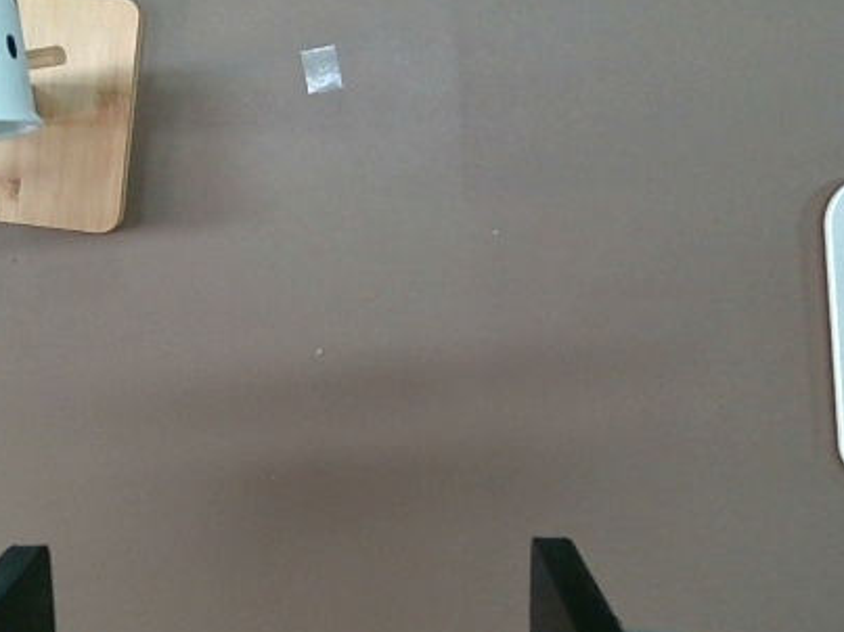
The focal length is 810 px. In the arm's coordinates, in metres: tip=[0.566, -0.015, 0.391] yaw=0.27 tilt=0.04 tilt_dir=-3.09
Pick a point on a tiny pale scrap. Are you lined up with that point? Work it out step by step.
Tiny pale scrap: pixel (321, 70)
Where the gripper would land: (354, 297)
Offset right in the image ≈ -0.019 m
Offset up in the image ≈ 0.156 m
Image right, in the arm's axes = (cos(yaw), sin(yaw)) = (cos(0.27), sin(0.27)) = (0.964, 0.267)
Image up, in the arm's axes = (-sin(yaw), cos(yaw)) = (-0.267, 0.964)
Move = offset right * image right + offset up * image up = -0.019 * (0.964, 0.267) + 0.156 * (-0.267, 0.964) = (-0.060, 0.145) m
Target = tip + move = (0.566, -0.015) + (-0.060, 0.145) = (0.506, 0.130) m
Distance to move = sqrt((-0.060)^2 + 0.145^2) = 0.157 m
Lined up (within 0.02 m)? 0.157 >= 0.02, so no
